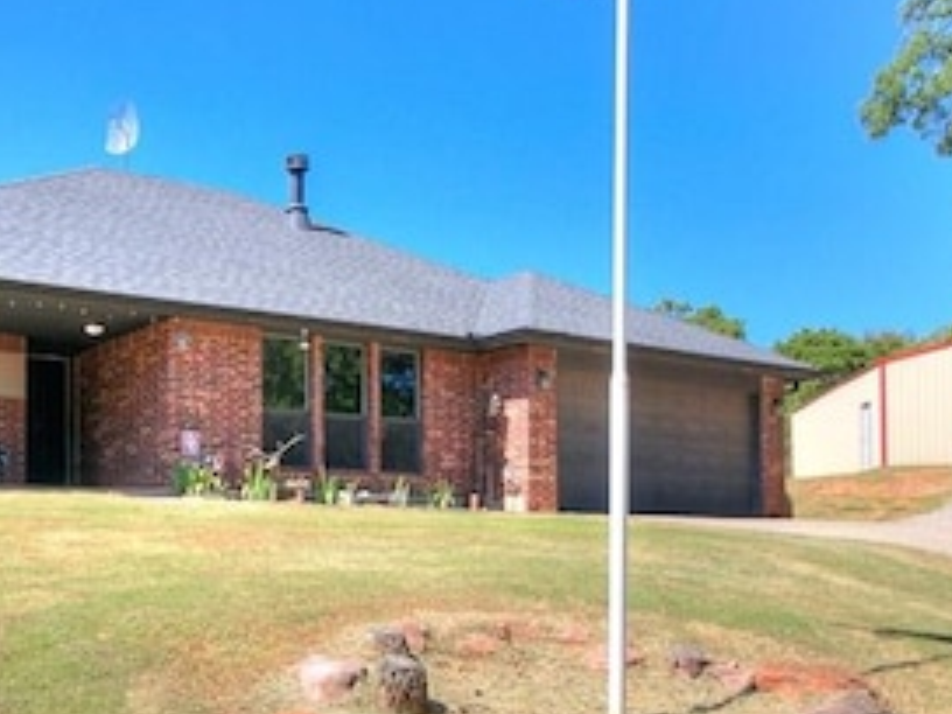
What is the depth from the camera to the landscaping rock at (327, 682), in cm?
554.1
